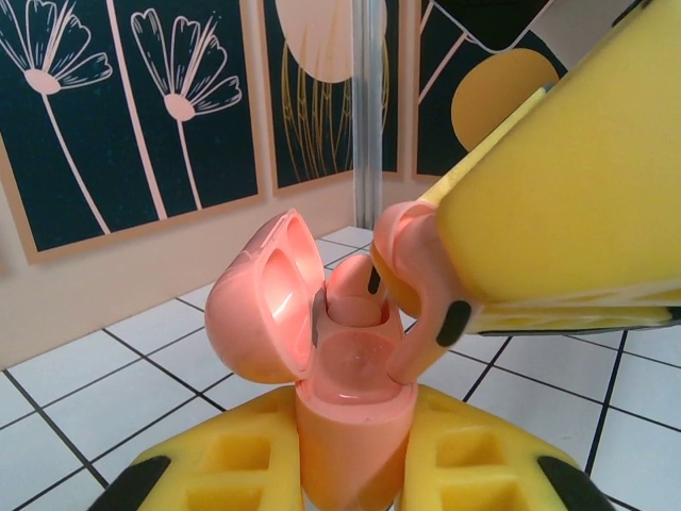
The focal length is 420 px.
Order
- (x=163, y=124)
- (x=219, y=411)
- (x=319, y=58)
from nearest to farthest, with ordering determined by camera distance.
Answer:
1. (x=219, y=411)
2. (x=163, y=124)
3. (x=319, y=58)

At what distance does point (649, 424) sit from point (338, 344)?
14.81 inches

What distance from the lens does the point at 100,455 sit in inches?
12.79

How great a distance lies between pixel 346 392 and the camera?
7.0cm

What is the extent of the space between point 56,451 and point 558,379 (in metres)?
0.436

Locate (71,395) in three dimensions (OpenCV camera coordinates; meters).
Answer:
(-0.251, 0.129, 0.392)

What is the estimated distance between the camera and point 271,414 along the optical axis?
0.075m

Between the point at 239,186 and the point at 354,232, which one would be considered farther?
the point at 354,232

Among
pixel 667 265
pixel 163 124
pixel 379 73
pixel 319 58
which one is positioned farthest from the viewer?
pixel 379 73

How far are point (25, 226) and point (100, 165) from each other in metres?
0.099

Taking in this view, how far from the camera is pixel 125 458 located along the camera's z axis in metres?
0.322

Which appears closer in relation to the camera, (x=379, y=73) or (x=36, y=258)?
(x=36, y=258)

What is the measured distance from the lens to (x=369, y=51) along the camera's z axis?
0.766 metres

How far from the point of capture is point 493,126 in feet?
2.277

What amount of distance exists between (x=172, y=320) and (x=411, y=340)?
50.4 cm

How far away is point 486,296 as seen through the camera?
5.4cm

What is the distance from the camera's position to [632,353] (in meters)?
0.426

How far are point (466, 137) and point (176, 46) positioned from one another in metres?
0.475

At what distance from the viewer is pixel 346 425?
6.4cm

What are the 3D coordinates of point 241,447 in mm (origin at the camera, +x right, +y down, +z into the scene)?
(-16, 32, 70)

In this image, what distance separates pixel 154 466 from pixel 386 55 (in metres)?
0.819

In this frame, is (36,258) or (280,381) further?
(36,258)

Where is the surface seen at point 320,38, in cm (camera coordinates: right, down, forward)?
(-3.0, -36.6, 70.0)
